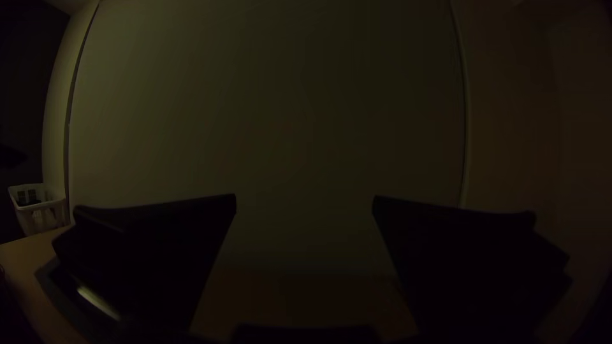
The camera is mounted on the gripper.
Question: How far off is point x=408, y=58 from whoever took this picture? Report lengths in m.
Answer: ~0.618 m

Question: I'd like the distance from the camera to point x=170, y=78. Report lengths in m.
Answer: ~0.620 m

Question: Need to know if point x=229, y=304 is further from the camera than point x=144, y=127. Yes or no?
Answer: no

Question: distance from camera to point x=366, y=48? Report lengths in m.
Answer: ~0.618 m

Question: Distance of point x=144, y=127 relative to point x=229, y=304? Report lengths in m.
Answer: ~0.626 m

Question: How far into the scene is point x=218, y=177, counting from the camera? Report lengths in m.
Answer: ~0.618 m

